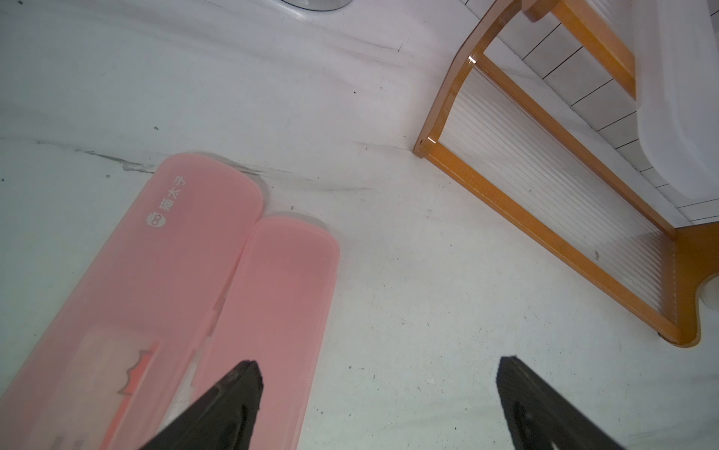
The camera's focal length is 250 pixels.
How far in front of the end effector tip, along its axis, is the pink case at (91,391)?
Approximately 28 millimeters.

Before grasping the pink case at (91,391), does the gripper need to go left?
yes

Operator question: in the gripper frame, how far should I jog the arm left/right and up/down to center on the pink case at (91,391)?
Left by 163 millimeters, down by 58 millimeters.

